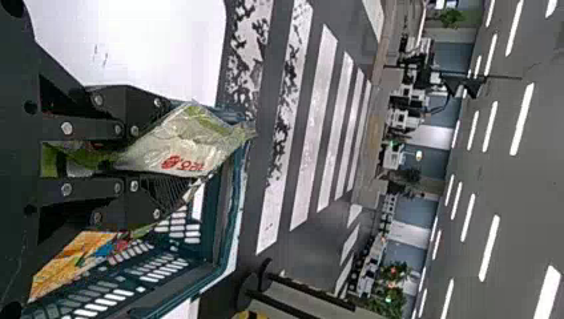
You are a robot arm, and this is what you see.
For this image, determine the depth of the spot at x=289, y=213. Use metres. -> 3.067 metres.
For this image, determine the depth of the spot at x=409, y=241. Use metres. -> 12.373 metres.
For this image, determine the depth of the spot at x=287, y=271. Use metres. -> 3.383 metres.
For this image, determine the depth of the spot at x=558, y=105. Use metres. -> 3.782 metres.
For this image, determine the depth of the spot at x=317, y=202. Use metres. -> 3.922 metres.
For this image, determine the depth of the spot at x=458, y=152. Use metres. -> 10.619 metres.
